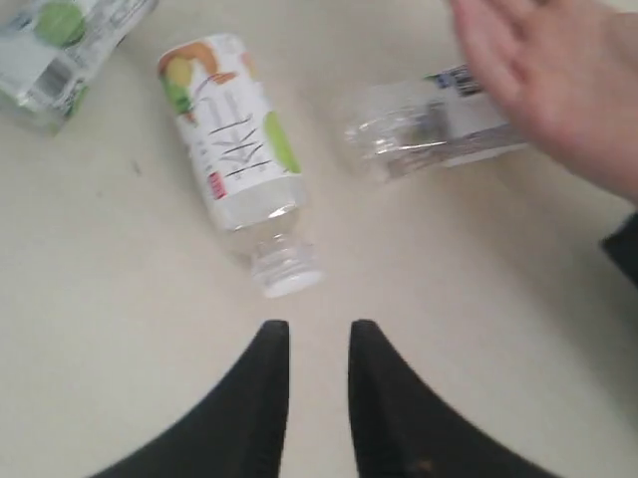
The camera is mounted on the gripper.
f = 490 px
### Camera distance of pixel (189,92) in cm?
~30.9 centimeters

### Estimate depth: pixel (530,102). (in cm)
~22.0 centimeters

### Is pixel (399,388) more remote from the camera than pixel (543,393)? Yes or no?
no

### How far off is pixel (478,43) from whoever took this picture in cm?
~23.4 centimeters

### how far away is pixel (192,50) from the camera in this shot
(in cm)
~31.6 centimeters

